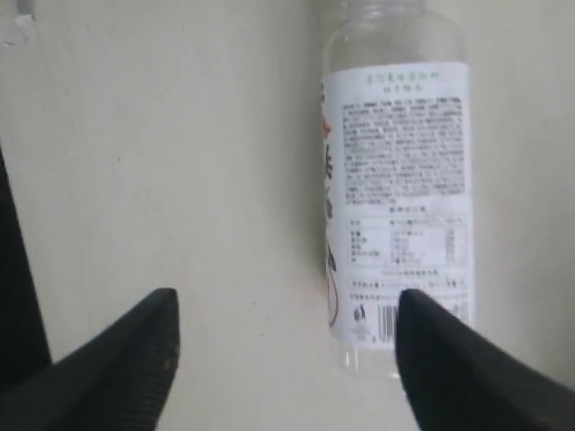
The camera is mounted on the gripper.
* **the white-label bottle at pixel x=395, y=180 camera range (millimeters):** 184
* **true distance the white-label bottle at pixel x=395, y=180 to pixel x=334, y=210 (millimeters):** 28
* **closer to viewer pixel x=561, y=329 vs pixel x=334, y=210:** pixel x=334, y=210
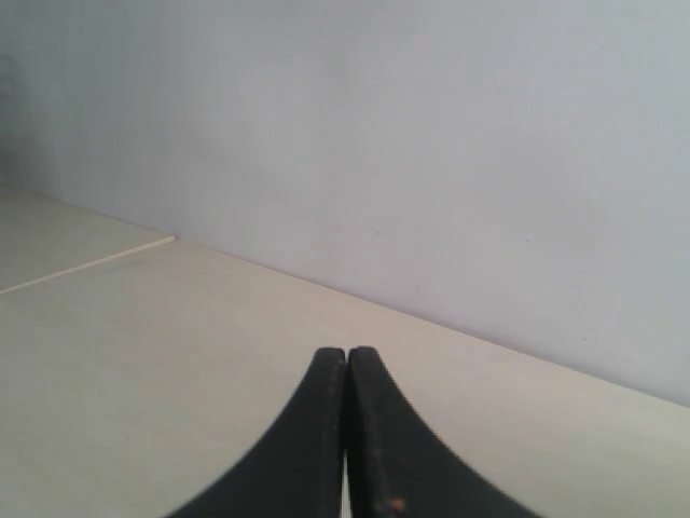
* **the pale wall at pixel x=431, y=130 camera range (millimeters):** 785
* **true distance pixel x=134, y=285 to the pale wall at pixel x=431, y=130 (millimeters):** 586
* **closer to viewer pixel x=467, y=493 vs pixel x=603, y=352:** pixel x=467, y=493
